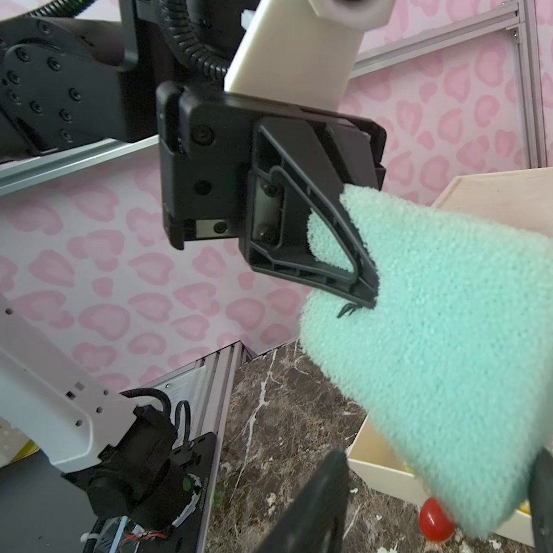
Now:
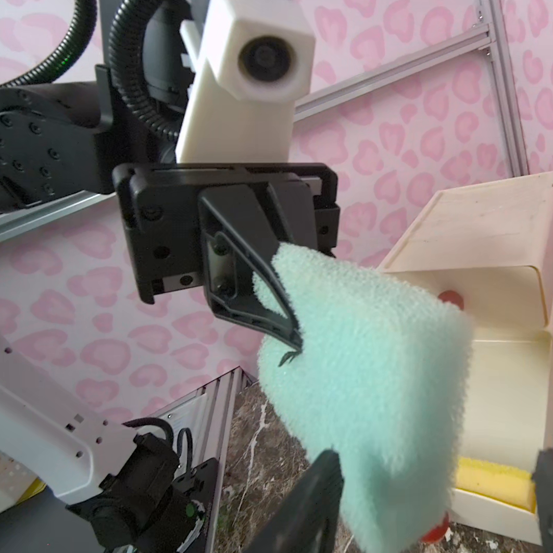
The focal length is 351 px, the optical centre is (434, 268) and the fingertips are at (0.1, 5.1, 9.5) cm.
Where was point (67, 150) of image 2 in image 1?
[89, 90]
